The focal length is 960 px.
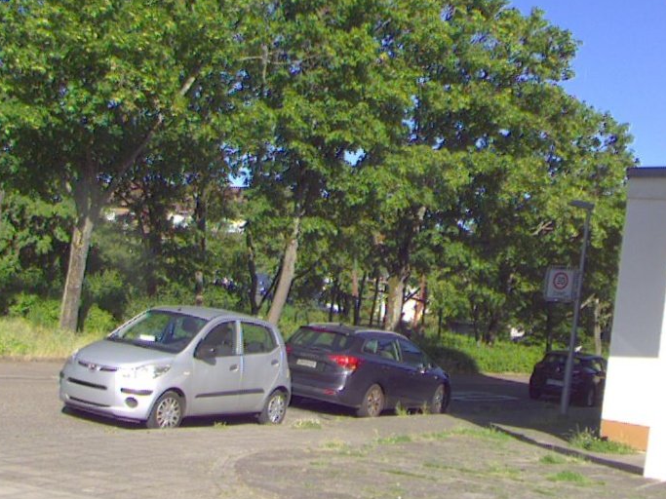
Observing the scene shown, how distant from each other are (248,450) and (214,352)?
208cm

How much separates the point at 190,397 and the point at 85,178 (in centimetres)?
1102

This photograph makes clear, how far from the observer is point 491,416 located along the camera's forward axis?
1902 cm

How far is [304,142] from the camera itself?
88.3ft

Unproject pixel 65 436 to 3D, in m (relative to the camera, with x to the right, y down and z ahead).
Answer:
(-2.86, 1.92, 10.10)

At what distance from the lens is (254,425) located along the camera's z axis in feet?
45.4

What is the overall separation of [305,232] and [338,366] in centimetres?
1220

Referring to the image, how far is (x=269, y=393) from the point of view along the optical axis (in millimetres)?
13517

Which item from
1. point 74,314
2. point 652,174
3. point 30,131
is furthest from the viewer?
point 74,314

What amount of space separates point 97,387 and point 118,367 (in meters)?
0.34

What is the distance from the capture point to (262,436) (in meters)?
12.0

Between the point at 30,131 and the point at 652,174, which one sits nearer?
the point at 652,174

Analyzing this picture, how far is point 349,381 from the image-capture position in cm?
1553

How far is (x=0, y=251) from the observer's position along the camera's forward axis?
1884 inches

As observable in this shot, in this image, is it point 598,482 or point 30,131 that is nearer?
point 598,482

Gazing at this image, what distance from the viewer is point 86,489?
7129mm

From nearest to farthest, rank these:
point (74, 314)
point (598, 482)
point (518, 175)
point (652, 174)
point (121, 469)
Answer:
point (121, 469) < point (598, 482) < point (652, 174) < point (74, 314) < point (518, 175)

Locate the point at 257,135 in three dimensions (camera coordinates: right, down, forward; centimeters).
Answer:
(-199, -282, 2560)

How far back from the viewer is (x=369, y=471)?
31.1 feet

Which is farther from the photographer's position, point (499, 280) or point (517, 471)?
point (499, 280)

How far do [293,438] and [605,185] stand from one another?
1082 inches

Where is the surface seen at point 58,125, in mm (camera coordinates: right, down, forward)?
(-6225, -2670, 22116)

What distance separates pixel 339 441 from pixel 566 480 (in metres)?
3.30
